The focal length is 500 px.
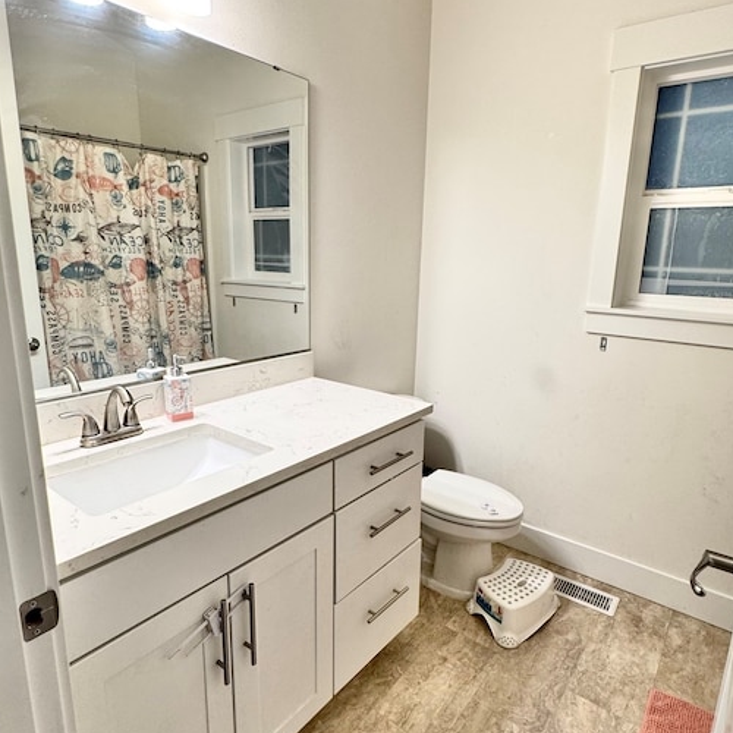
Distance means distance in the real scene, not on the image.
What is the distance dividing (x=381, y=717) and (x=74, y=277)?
4.81 feet

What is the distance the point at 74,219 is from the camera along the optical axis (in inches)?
46.9

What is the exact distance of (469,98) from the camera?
6.93 feet

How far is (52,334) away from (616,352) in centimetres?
185

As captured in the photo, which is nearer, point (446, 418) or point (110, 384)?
point (110, 384)

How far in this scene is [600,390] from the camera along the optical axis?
197 centimetres

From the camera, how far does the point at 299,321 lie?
1.79 meters

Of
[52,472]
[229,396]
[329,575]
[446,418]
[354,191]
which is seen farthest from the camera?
[446,418]

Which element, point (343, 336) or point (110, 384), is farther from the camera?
point (343, 336)

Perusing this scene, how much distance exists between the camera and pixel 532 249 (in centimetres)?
204

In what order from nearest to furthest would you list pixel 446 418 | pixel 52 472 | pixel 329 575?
1. pixel 52 472
2. pixel 329 575
3. pixel 446 418

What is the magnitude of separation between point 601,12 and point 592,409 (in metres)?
1.46

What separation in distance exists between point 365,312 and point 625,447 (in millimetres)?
1167

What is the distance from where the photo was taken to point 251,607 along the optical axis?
1.05 metres

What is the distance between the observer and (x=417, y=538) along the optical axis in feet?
5.26

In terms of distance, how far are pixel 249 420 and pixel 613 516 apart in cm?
154

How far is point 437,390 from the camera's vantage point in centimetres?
243

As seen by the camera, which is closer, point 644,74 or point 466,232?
point 644,74

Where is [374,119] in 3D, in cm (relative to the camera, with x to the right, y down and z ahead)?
(3, -97, 196)

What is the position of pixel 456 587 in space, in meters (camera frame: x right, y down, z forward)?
(0.36, 0.88, 1.97)

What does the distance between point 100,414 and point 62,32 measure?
87 cm

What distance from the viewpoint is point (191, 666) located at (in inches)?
37.7

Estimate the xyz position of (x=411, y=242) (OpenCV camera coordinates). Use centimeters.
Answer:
(21, -57, 228)
